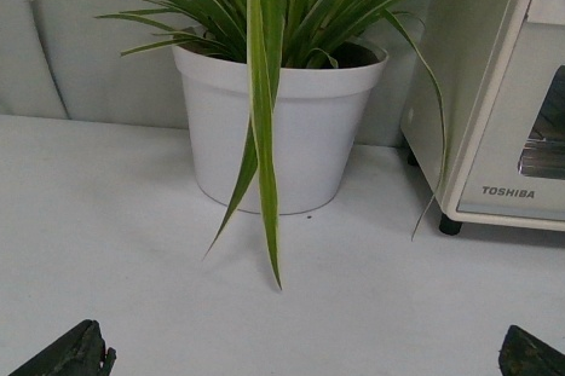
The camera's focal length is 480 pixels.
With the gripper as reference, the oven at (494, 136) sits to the right.
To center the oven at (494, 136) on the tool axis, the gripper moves 16.4 centimetres to the right and 3.4 centimetres down.
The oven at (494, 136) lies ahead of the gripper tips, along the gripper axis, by 25.8 centimetres.
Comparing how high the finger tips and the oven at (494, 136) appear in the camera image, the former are lower.
